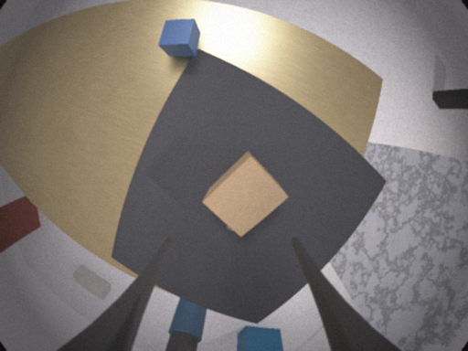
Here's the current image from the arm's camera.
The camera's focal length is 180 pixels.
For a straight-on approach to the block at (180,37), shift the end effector 0.060m left and 0.171m up.
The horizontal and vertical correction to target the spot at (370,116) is 0.206m right and 0.093m up.
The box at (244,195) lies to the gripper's right.
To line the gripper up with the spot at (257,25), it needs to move 0.032m right.
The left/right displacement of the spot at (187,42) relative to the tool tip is 0.051m left.
